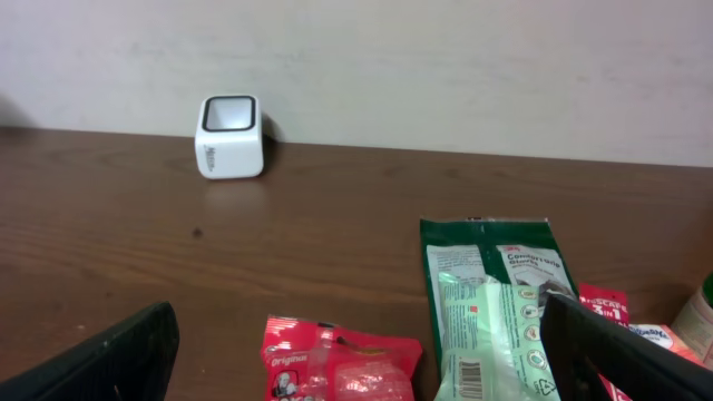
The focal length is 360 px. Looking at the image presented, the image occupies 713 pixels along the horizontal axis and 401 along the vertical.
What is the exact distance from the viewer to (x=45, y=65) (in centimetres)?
59.7

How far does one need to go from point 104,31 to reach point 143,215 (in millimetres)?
338

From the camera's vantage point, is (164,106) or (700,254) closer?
(700,254)

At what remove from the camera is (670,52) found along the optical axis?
49.4 centimetres

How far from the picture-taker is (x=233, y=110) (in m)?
0.520

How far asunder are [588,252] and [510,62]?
0.288 metres

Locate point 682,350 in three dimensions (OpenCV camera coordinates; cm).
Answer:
(23.4, 10.8, 25.5)

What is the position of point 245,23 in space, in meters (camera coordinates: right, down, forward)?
(-0.159, -0.259, 0.532)

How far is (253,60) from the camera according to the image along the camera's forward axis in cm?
55.7

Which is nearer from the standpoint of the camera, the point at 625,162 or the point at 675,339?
the point at 675,339

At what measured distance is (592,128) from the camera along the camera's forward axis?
0.559 metres

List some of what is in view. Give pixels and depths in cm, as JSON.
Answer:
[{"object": "red packet", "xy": [339, 362], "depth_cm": 22.6}]

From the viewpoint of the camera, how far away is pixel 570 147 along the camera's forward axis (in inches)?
22.77

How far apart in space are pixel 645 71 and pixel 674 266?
11.66 inches

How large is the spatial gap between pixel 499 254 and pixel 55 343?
385 millimetres

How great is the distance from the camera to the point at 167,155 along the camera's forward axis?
0.573m

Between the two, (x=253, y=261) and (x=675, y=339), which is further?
(x=253, y=261)

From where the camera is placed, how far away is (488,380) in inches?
8.94
